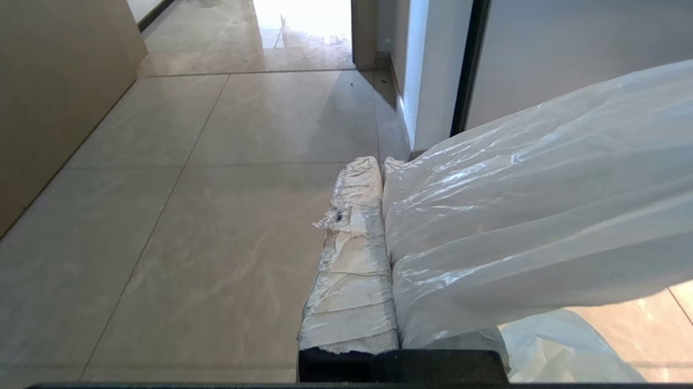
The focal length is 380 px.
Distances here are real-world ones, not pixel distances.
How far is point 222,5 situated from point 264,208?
1.783m

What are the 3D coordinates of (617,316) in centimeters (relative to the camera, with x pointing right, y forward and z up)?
(55.8, 77.6, -25.1)

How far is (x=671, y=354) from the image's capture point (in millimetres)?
719

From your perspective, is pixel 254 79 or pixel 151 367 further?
pixel 254 79

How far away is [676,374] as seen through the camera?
688mm

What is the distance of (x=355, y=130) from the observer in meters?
1.283

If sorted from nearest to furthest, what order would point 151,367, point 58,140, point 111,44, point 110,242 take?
1. point 151,367
2. point 110,242
3. point 58,140
4. point 111,44

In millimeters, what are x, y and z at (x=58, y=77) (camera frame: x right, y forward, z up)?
(-910, 1191, 370)

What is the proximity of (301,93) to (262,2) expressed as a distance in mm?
1158

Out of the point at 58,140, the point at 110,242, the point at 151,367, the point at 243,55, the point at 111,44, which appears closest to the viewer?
the point at 151,367

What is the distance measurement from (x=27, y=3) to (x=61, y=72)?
198 millimetres

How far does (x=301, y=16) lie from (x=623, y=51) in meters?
1.658

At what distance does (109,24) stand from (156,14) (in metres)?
0.844

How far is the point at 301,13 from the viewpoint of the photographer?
211.5 centimetres

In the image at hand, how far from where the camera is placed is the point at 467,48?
2.827ft

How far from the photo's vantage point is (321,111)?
1377mm

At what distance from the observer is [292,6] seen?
220.1cm

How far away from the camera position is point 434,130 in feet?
3.384

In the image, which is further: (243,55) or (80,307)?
(243,55)

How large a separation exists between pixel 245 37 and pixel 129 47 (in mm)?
533

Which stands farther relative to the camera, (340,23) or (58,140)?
(340,23)

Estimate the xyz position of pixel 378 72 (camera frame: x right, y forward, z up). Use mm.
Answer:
(132, 1567, 503)

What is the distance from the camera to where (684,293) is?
0.808 metres
